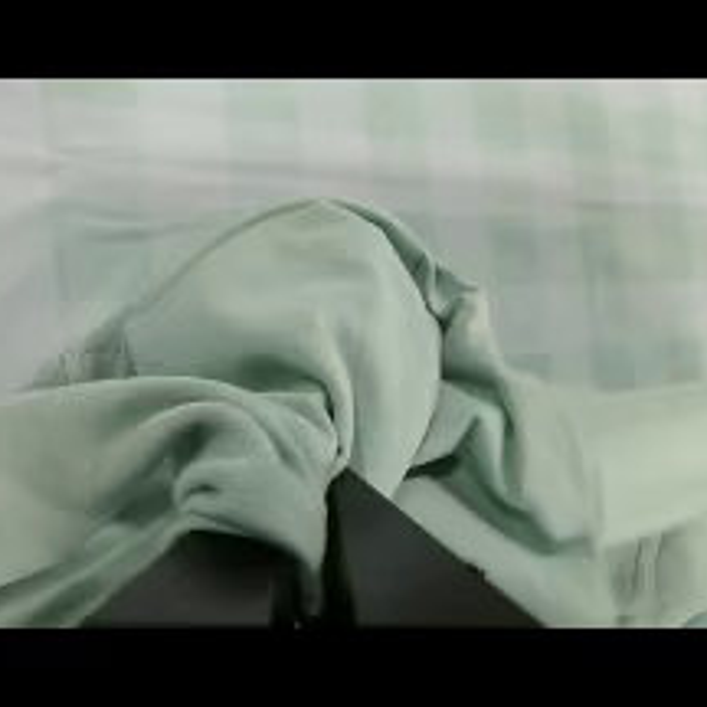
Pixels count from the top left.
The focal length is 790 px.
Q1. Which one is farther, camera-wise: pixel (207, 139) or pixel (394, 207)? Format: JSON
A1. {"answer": "pixel (394, 207)"}

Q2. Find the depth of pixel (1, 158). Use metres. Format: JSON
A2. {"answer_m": 0.281}

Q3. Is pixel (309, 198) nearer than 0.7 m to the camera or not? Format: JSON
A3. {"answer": true}

